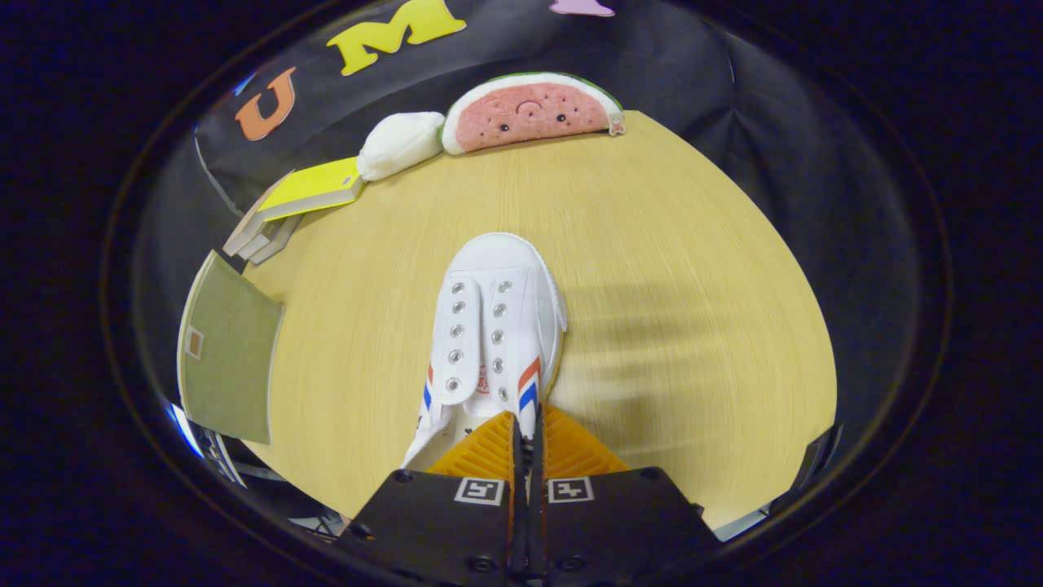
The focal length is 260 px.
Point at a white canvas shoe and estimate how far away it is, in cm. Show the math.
Position in the image: (501, 320)
Opposite edges: (432, 345), (555, 372)
Apparent size = √((555 − 432)² + (372 − 345)²) = 126 px
Real size ≈ 7.5 cm
Depth = focal length × real size / apparent size = 260 × 7.5 / 126 = 15.5 cm
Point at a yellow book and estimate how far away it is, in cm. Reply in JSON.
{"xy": [323, 186], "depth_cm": 36.7}
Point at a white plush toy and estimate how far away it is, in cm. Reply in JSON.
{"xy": [403, 143], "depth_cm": 33.1}
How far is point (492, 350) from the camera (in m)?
0.147
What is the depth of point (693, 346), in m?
0.153
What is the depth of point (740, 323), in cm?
14.9
